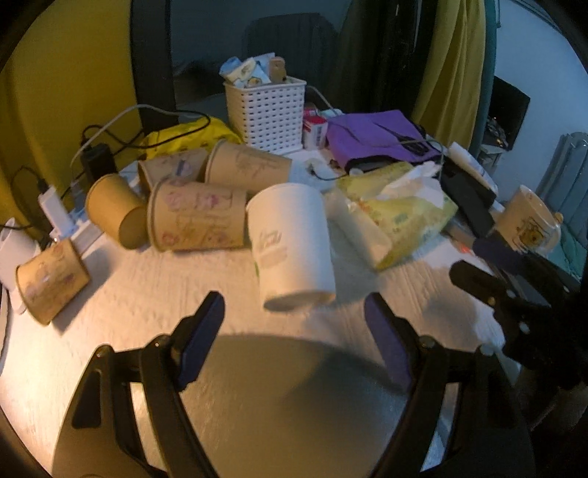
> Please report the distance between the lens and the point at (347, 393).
Looking through the camera, the point at (347, 393) is about 13.0 centimeters away.
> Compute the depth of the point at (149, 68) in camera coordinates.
The depth of the point at (149, 68) is 21.7 centimeters.
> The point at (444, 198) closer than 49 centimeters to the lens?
Yep.
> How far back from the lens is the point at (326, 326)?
Along the camera's viewing axis, the point at (326, 326) is 16.7 centimeters out.
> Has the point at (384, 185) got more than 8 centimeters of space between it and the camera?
Yep.
